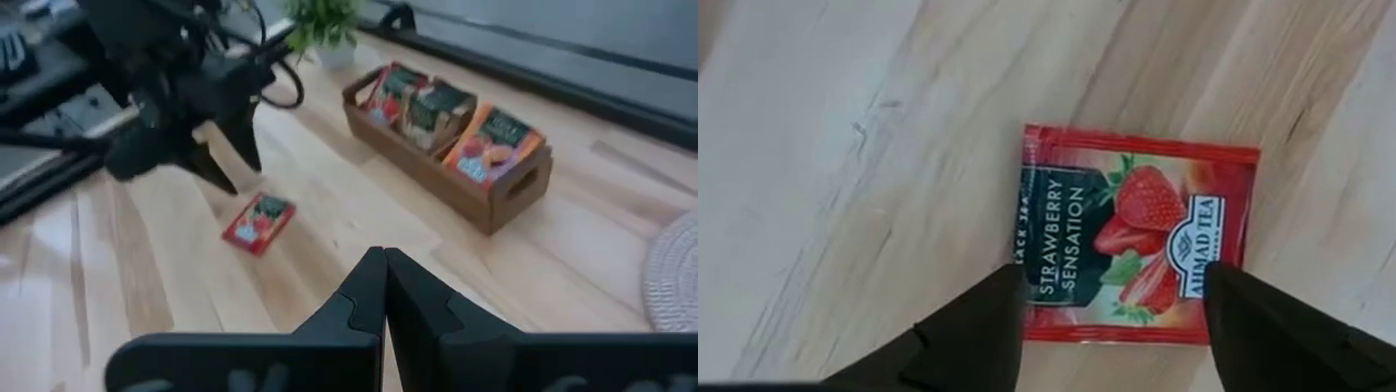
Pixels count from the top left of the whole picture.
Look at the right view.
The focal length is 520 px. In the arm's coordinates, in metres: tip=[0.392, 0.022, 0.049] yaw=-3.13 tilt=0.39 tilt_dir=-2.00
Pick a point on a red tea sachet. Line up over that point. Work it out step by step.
Red tea sachet: at (1135, 233)
Going straight down, the gripper lands at: (1076, 261)
Error right in the picture ~ 0.018 m
Error up in the picture ~ 0.009 m
Picture right, in the arm's axes = (cos(yaw), sin(yaw)) = (cos(-3.13), sin(-3.13)) = (-1.000, -0.012)
Picture up, in the arm's axes = (-sin(yaw), cos(yaw)) = (0.012, -1.000)
Move = error right * picture right + error up * picture up = 0.018 * (-1.000, -0.012) + 0.009 * (0.012, -1.000) = (-0.018, -0.009) m
Goal = tip + move = (0.392, 0.022) + (-0.018, -0.009) = (0.374, 0.013) m
Distance to move = sqrt((-0.018)**2 + (-0.009)**2) = 0.02012 m
Lined up to begin with (within 0.02 m)? 0.02012 >= 0.02, so no
